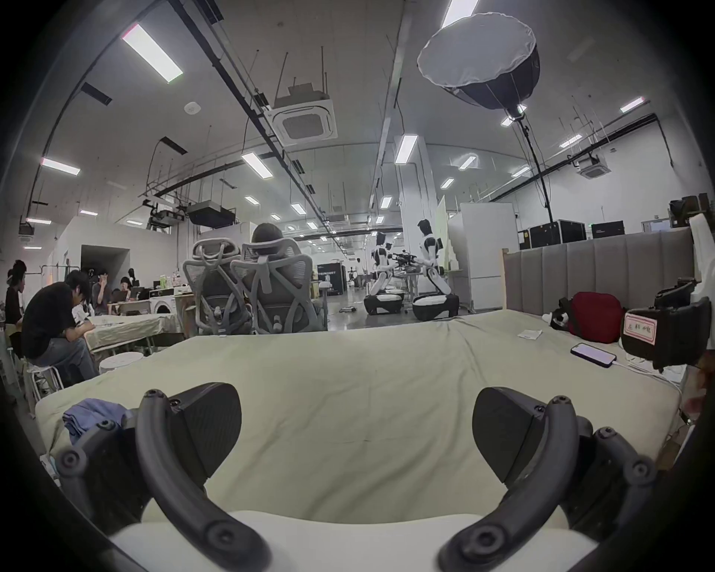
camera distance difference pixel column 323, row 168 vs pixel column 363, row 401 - 6.11 meters.
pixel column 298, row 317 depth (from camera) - 1.34 meters.
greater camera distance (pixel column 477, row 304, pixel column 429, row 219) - Pixel column 429, row 219.
